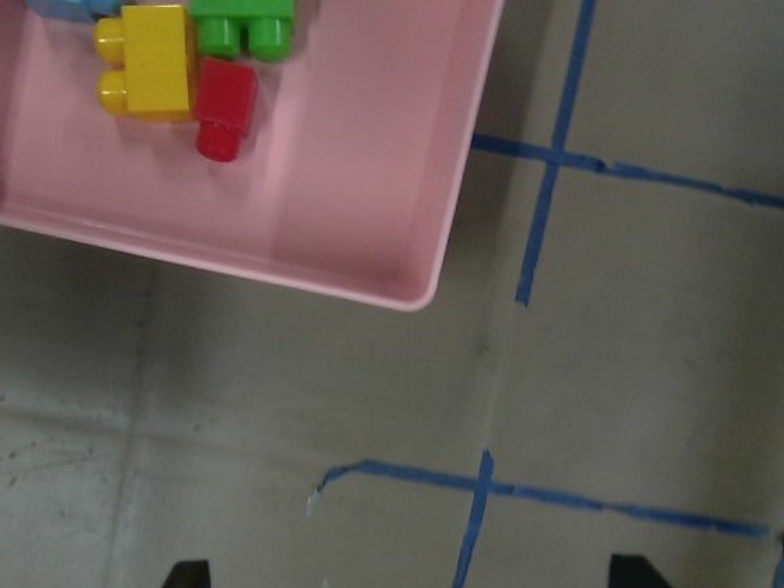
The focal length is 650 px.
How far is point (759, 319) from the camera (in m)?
0.47
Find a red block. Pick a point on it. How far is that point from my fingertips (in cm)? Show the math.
Where the fingertips would meet: pixel (405, 571), depth ~ 16.0 cm
Red block: pixel (229, 84), depth ~ 40.1 cm
Ahead = object depth - fingertip depth = 40.1 - 16.0 = 24.1 cm
Right of the fingertips ~ -9.1 cm
Down from the fingertips ~ -21.2 cm
Distance = sqrt(ahead**2 + right**2 + down**2) = sqrt(24.1**2 + (-9.1)**2 + (-21.2)**2) = 33.4 cm
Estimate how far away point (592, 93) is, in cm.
44.6
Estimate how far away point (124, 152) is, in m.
0.43
